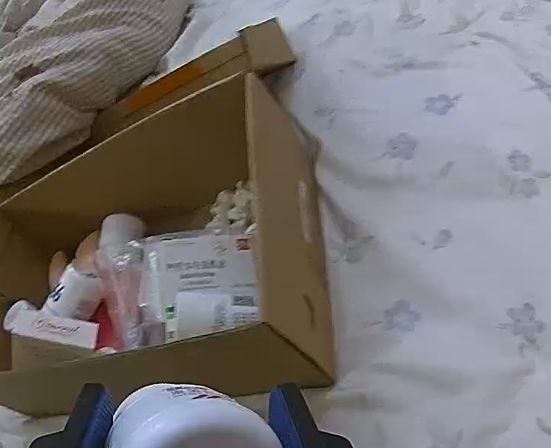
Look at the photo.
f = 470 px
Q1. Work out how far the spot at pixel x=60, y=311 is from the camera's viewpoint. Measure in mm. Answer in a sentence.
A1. The distance between the lens and the spot at pixel x=60, y=311 is 313 mm.

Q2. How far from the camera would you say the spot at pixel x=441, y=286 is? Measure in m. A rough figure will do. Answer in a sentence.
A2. Relative to the camera, the spot at pixel x=441, y=286 sits at a depth of 0.25 m.

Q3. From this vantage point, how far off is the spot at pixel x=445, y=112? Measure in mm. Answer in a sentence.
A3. The camera is separated from the spot at pixel x=445, y=112 by 313 mm.

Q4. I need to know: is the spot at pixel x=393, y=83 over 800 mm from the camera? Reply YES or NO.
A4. NO

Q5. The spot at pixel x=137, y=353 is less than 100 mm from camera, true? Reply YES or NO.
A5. NO

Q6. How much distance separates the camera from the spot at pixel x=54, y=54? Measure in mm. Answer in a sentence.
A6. The distance between the lens and the spot at pixel x=54, y=54 is 444 mm.

